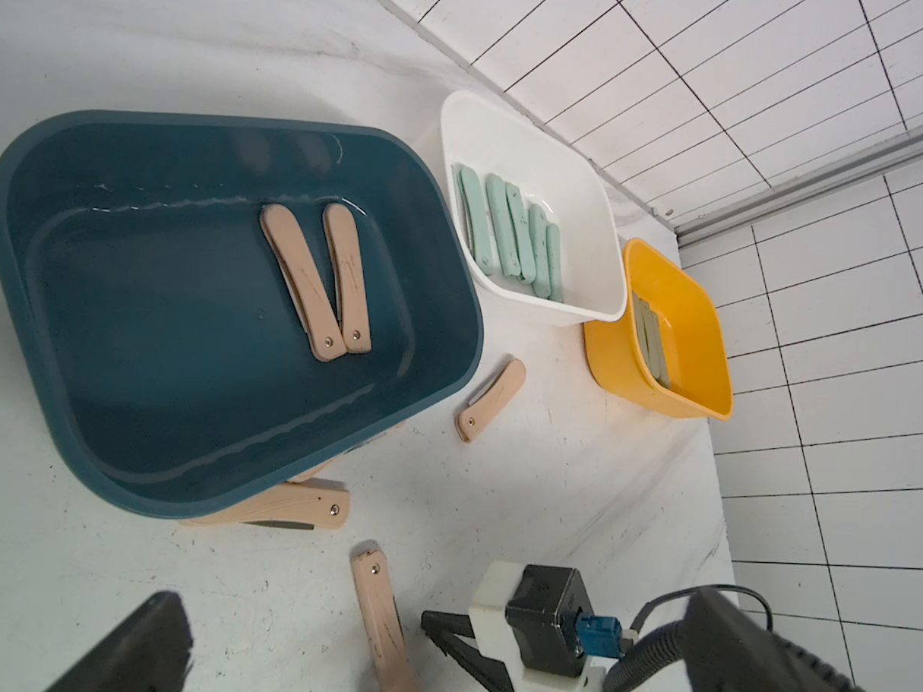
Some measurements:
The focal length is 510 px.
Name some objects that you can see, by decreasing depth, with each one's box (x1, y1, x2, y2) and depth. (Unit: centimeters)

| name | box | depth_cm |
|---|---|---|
| yellow plastic bin | [583, 239, 733, 420] | 68.4 |
| white plastic bin | [437, 91, 627, 325] | 46.2 |

